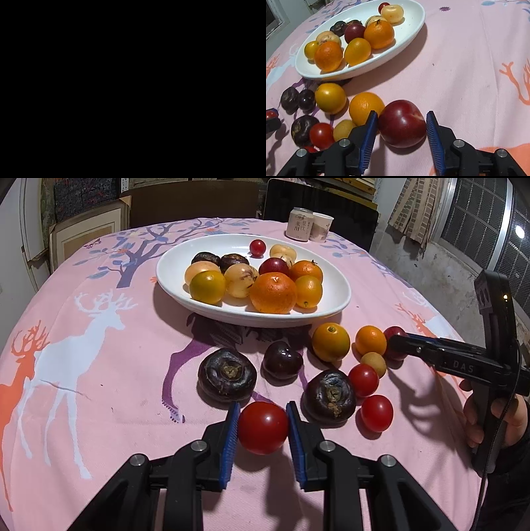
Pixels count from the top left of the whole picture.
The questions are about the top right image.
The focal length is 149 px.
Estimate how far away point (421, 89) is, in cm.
16.6
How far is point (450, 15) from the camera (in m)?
0.275
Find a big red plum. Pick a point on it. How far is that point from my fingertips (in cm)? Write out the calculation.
Where the fingertips would meet: at (404, 118), depth ≈ 12.9 cm
Big red plum: at (402, 122), depth ≈ 10.7 cm
Forward = object depth - fingertip depth = 10.7 - 12.9 = -2.2 cm
Right of the fingertips ≈ -0.2 cm
Down from the fingertips ≈ -0.3 cm
Distance = sqrt(forward^2 + right^2 + down^2) = sqrt((-2.2)^2 + (-0.2)^2 + (-0.3)^2) = 2.2 cm
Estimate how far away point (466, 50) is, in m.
0.193
